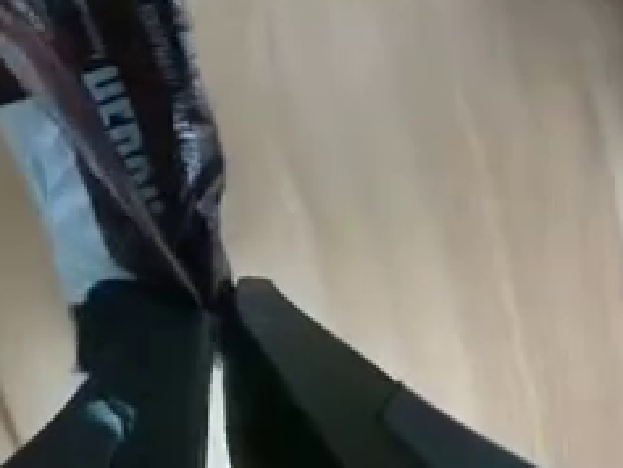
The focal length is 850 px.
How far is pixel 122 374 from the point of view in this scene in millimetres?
76

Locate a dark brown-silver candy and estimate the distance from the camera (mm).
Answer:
[74,1], 89 mm

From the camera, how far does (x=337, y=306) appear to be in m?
0.128

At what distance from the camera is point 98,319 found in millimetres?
95

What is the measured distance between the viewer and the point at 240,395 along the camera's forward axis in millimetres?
92

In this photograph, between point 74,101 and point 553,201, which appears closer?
point 74,101

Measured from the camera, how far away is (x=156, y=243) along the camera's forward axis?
3.87 inches

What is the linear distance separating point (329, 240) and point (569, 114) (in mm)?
38

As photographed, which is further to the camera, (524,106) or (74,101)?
(524,106)

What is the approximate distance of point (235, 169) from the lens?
0.120m

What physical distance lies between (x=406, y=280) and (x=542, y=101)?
3.2 cm

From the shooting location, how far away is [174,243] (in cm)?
9.8

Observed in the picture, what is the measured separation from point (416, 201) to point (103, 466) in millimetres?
76

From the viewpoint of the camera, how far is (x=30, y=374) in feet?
0.396

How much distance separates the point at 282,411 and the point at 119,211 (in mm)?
33

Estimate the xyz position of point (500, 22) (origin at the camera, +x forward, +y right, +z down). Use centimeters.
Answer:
(12.3, 2.5, -2.9)

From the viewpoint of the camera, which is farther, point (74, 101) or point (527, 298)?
point (527, 298)

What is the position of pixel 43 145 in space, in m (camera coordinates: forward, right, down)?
(0.096, -0.031, -0.010)
